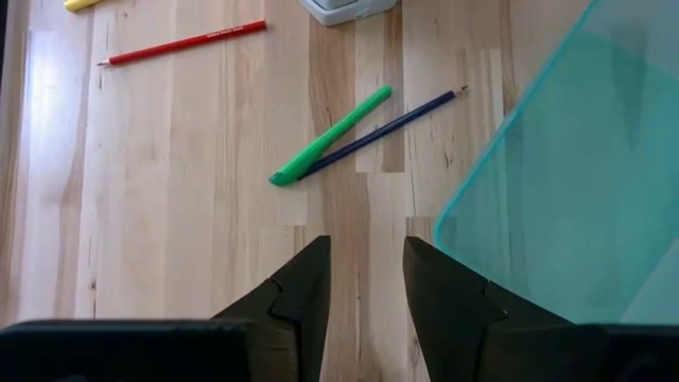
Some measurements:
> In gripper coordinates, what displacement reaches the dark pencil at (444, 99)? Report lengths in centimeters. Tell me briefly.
Move 8.0 cm right, 3.0 cm up and 22.1 cm forward.
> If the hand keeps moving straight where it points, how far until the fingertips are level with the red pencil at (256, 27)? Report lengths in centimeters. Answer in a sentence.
For the fingertips to be even with the red pencil at (256, 27), the arm must advance 26.6 cm.
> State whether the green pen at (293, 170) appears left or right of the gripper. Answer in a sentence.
To grasp the green pen at (293, 170), the jaws have to slide left.
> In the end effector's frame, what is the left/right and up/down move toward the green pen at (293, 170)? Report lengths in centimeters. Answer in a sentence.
It's 5.4 cm left and 3.0 cm down in the gripper's frame.
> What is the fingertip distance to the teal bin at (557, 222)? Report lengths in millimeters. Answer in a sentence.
From the end effector fingertips to the teal bin at (557, 222) it is 252 mm.
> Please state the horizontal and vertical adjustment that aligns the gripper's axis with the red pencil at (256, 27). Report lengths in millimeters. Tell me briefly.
Go 93 mm left and 94 mm up.
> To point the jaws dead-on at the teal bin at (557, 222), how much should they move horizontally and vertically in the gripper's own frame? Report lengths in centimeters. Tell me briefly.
You'd move 17.3 cm right and 6.7 cm down.
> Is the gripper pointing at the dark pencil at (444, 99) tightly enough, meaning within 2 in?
no
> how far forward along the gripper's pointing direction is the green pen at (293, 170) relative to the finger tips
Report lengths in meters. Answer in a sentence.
The approach-axis offset between the TCP and the green pen at (293, 170) is 0.199 m.
